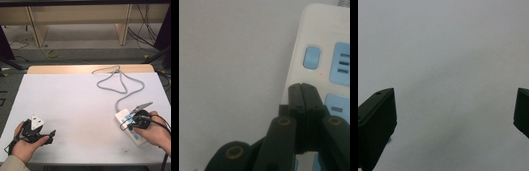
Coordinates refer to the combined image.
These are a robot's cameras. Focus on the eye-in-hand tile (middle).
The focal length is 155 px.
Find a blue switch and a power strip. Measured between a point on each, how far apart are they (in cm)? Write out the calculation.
Blue switch: pixel (311, 56), depth ~ 12.1 cm
Power strip: pixel (346, 60), depth ~ 11.9 cm
Gap in the image plane ~ 2.6 cm
Depth gap = 12.1 - 11.9 = 0.2 cm
Distance = sqrt(gap in the image plane**2 + depth gap**2) = sqrt(2.6**2 + 0.2**2) = 2.6 cm
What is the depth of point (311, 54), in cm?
12.1
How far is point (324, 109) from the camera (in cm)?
7.6
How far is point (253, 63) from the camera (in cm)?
15.3
